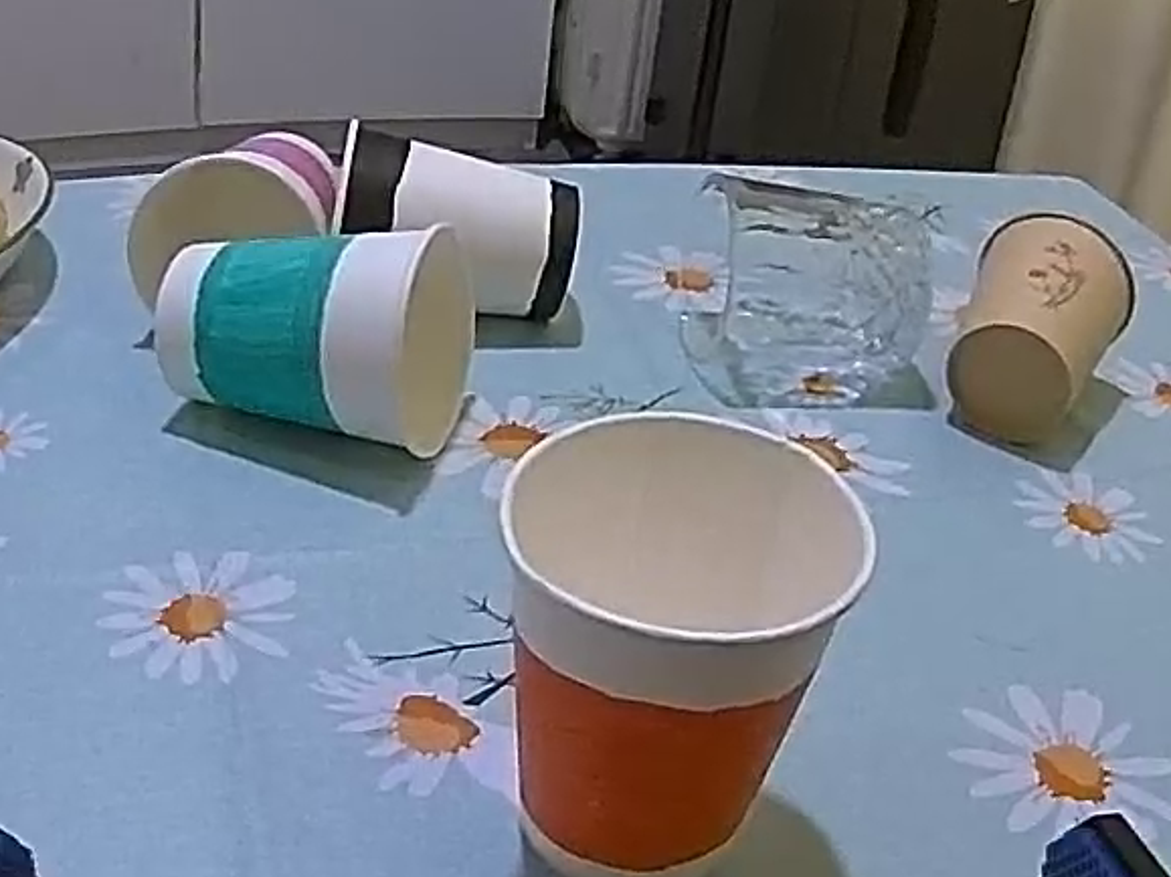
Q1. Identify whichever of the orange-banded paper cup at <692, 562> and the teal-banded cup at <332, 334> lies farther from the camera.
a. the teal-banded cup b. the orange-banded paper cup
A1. a

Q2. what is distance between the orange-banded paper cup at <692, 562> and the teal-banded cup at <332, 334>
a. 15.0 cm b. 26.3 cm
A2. a

